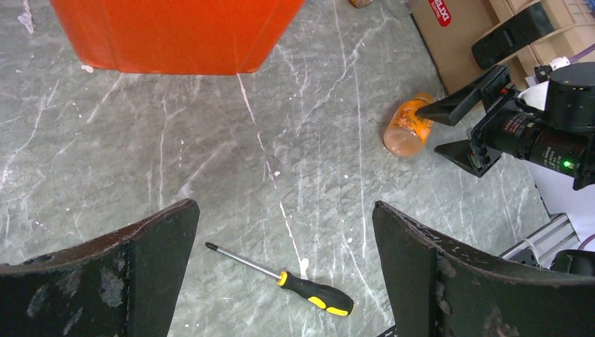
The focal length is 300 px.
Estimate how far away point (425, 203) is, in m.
0.517
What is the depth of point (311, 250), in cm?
40.8
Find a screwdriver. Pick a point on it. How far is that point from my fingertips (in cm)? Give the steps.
Where the fingertips would meet: pixel (284, 206), depth ≈ 14.9 cm
Screwdriver: pixel (294, 281), depth ≈ 36.8 cm
Forward = object depth - fingertip depth = 36.8 - 14.9 = 21.9 cm
Right of the fingertips ≈ 0.3 cm
Down from the fingertips ≈ 11.7 cm
Distance = sqrt(forward^2 + right^2 + down^2) = sqrt(21.9^2 + 0.3^2 + 11.7^2) = 24.8 cm
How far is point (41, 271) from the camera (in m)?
0.061
